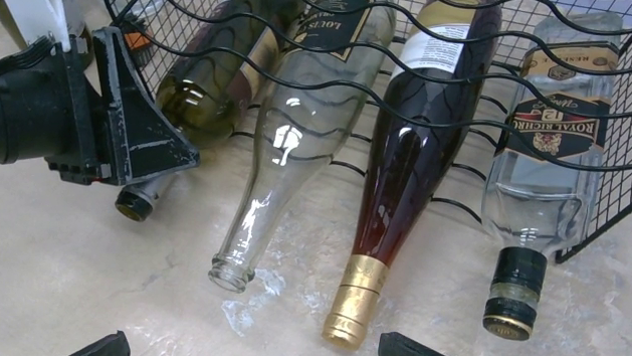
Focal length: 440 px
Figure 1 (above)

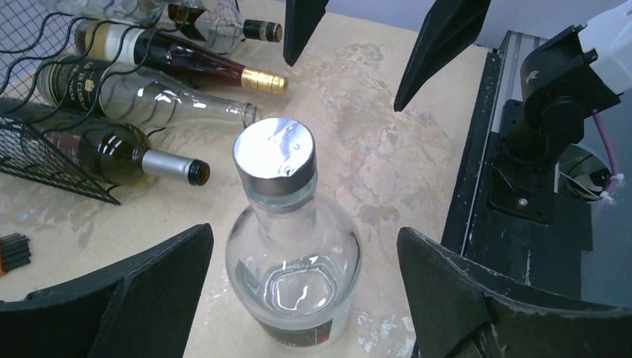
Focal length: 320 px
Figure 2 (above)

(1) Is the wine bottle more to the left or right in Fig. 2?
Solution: Left
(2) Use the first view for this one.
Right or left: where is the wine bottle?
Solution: Right
